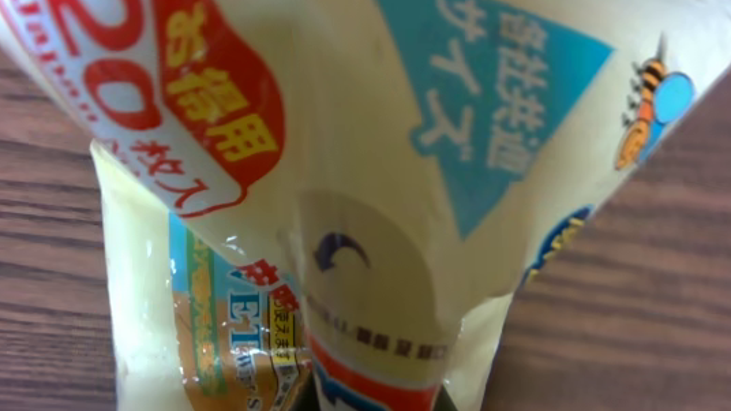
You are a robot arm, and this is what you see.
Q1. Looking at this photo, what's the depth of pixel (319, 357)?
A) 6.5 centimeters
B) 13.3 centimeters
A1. A

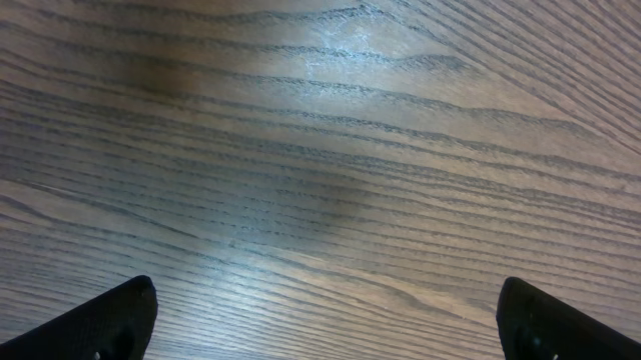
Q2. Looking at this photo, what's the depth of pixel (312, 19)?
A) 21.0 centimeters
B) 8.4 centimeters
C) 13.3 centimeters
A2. C

